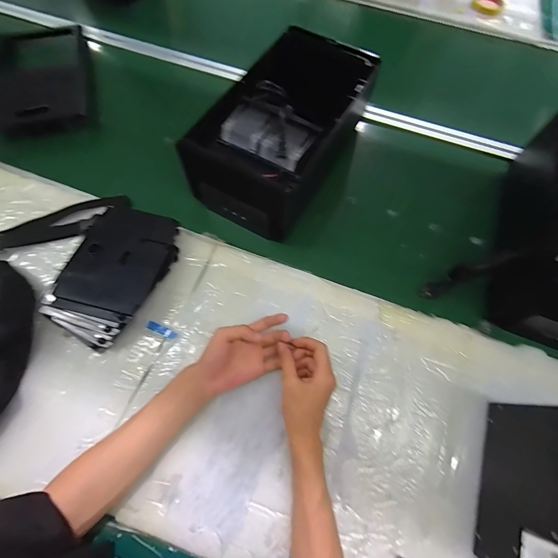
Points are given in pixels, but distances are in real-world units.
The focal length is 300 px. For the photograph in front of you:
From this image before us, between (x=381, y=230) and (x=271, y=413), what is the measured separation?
14.40 inches

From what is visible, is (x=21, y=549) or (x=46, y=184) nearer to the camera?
(x=21, y=549)

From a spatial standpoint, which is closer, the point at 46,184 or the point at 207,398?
the point at 207,398

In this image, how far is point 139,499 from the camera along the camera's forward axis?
0.376m

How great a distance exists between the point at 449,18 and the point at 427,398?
101.8cm

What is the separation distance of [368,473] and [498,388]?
0.222 metres

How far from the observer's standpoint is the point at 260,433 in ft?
1.321

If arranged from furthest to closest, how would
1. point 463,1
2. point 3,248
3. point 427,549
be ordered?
point 463,1 > point 3,248 > point 427,549

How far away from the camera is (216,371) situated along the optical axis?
389 millimetres

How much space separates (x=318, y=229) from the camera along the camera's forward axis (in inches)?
22.38

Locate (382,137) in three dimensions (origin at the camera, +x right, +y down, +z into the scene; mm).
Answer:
(233, -316, 668)

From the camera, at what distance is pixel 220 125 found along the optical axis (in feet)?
1.569

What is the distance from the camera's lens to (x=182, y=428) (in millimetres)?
393

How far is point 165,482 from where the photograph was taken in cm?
38.4

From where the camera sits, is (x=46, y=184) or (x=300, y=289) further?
(x=46, y=184)

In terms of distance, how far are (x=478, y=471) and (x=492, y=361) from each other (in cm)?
15.0

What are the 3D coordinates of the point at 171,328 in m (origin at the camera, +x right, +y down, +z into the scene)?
(-0.164, 0.076, 0.453)

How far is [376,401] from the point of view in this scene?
0.421 metres

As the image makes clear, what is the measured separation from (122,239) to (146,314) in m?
0.122

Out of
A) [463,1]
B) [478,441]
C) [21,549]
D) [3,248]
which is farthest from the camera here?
[463,1]

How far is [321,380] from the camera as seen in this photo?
0.366 metres

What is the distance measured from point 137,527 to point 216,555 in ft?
0.335

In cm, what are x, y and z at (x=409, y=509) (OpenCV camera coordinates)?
(16.6, 29.2, 37.8)
